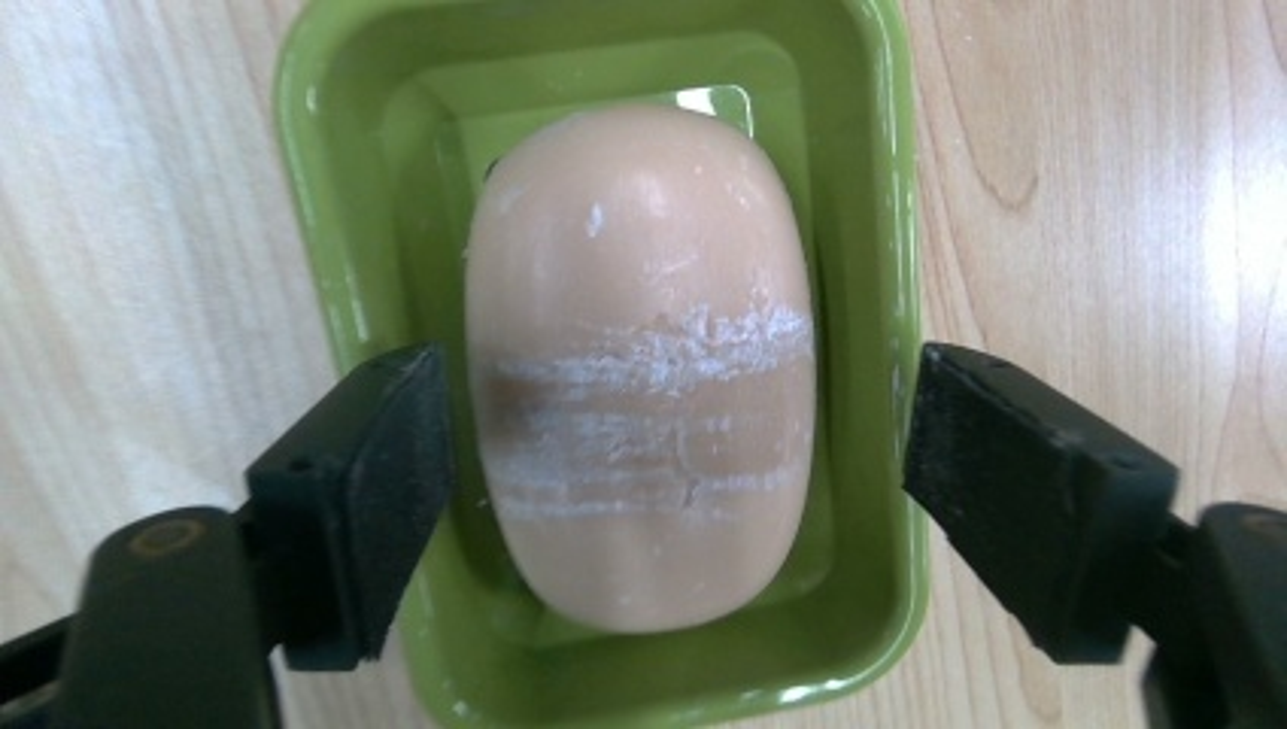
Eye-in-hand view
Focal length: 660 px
the beige oval soap bar longest visible dimension: 8 cm
the green dish depth: 12 cm
the beige oval soap bar measured width: 5 cm
